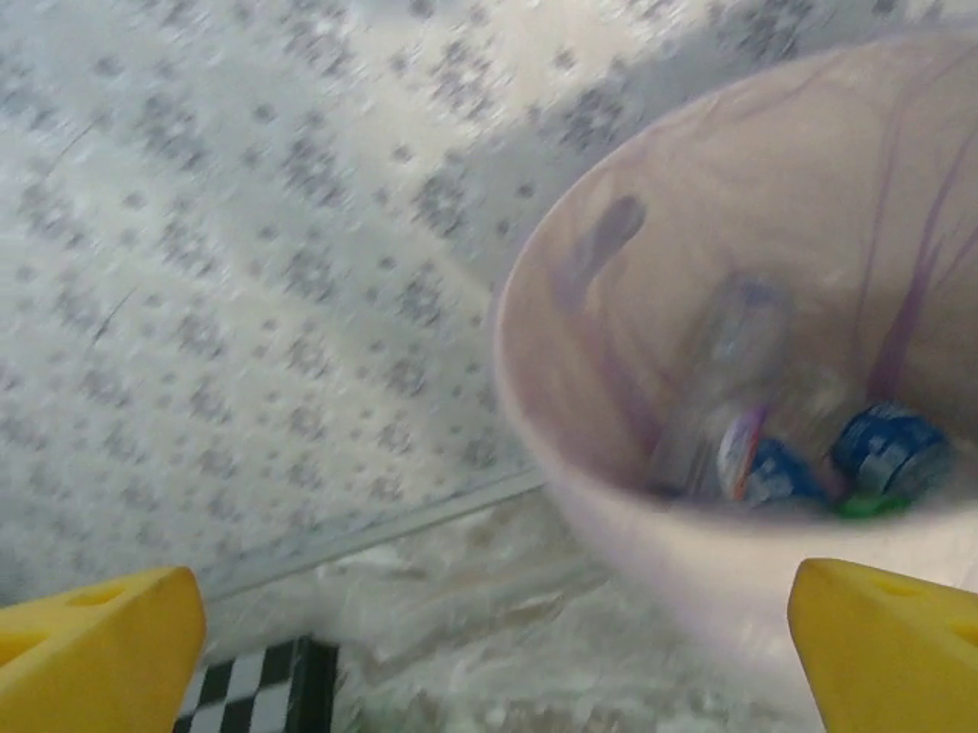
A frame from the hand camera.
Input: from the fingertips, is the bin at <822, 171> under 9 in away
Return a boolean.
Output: false
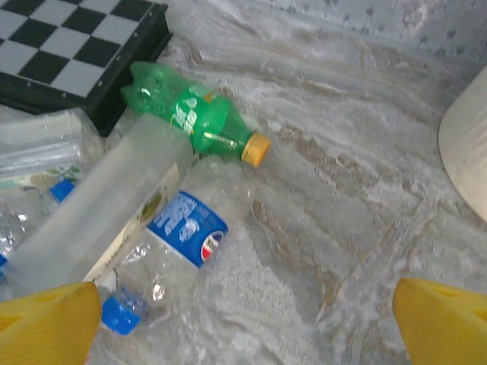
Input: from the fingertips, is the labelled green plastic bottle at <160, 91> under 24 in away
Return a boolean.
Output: true
